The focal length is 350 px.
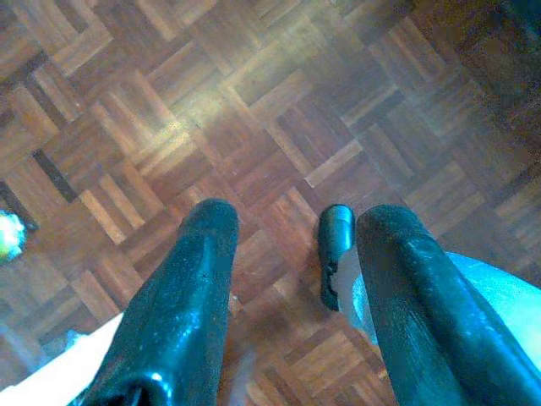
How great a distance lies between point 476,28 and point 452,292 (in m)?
0.779

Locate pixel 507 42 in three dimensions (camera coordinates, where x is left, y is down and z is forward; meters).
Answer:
(-0.456, -0.304, 0.651)

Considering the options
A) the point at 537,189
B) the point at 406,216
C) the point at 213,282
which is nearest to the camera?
the point at 213,282

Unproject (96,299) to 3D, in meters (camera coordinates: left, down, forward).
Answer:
(0.354, 0.201, 0.694)

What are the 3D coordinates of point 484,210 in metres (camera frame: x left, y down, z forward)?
(-0.418, 0.018, 0.661)

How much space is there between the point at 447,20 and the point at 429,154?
26.1 centimetres

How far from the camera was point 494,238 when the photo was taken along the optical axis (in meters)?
0.661

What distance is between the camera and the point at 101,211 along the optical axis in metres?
0.692

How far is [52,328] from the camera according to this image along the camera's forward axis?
2.292 ft

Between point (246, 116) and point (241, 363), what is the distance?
49.1cm

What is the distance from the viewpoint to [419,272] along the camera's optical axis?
0.066 metres

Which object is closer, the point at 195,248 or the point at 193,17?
the point at 195,248

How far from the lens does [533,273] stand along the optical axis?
661mm

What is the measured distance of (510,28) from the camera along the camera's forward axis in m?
0.650

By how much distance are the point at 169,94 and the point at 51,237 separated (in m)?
0.378

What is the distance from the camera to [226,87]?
676mm

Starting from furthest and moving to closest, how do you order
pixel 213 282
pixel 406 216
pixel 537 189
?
pixel 537 189, pixel 406 216, pixel 213 282

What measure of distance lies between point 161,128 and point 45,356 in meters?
0.524

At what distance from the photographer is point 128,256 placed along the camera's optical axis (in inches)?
27.19

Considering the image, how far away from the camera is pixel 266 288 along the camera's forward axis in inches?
26.59

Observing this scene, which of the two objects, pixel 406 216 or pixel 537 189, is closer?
pixel 406 216

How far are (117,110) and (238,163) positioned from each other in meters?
0.267

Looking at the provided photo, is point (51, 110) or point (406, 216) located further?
point (51, 110)
